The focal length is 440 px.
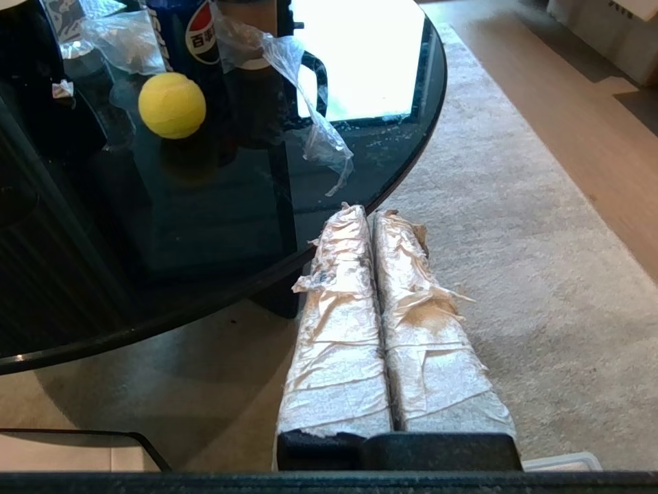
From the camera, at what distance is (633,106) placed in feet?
4.096

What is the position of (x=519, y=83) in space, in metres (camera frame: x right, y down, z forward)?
(0.578, -0.496, 1.328)

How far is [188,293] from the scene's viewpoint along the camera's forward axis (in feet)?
1.134

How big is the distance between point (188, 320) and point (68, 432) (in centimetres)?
25.2

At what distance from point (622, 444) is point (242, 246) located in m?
0.682

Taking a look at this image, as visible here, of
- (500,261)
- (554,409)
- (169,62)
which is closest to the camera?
(169,62)

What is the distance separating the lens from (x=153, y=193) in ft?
1.385

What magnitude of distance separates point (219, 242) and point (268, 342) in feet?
1.476

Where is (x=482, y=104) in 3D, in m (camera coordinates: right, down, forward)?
(0.437, -0.404, 1.246)

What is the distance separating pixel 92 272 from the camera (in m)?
0.363

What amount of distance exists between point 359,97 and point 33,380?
0.724m

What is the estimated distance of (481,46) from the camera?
1.465 metres

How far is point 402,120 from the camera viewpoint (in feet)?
1.594

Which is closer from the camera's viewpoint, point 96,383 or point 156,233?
point 156,233

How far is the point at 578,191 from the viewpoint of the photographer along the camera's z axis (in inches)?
40.48

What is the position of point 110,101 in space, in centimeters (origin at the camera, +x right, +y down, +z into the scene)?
(-26.1, -17.3, 52.4)

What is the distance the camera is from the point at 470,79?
4.344 feet

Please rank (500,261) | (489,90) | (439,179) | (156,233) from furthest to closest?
(489,90) → (439,179) → (500,261) → (156,233)

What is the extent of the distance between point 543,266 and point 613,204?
0.281m

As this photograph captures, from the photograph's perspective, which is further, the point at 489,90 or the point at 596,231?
the point at 489,90

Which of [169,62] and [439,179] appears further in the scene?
[439,179]

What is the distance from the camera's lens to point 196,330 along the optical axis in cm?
81.5

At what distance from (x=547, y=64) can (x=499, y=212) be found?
72.0 cm
